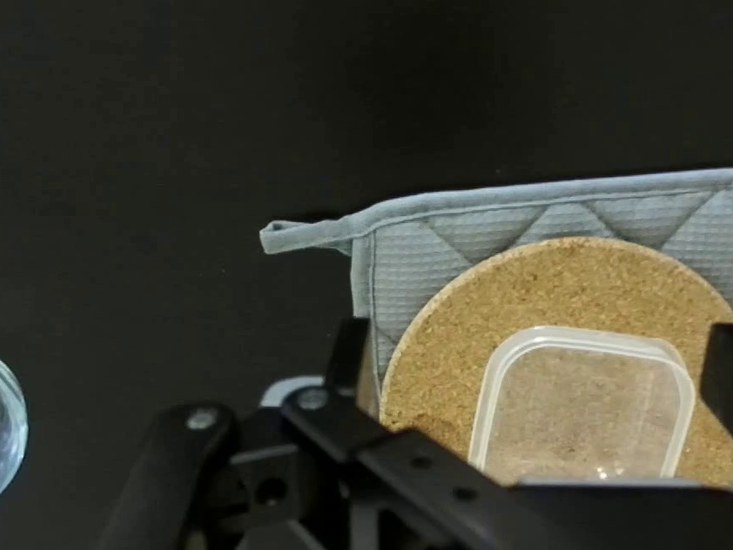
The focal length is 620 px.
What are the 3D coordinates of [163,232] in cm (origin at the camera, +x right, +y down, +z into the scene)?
(-9.0, -1.9, 28.5)

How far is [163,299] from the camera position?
29.8 centimetres

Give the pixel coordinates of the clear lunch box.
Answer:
(586,411)

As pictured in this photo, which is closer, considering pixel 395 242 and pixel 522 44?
pixel 522 44

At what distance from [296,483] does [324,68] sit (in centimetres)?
19.3

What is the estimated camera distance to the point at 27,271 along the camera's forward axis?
295 millimetres

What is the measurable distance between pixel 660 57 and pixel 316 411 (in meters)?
0.222

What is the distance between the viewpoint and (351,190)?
0.900ft

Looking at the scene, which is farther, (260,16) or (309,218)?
(309,218)

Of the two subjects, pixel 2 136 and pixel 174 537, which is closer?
pixel 174 537

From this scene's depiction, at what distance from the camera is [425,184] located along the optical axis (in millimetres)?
272

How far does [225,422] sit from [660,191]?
0.744 ft

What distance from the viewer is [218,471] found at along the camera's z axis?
0.103 metres

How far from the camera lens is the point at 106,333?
1.001ft

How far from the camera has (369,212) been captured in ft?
0.898

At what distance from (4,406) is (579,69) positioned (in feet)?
0.966

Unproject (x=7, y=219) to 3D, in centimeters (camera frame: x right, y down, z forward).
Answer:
(-15.7, -2.4, 28.7)

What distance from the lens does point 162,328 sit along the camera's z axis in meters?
0.303
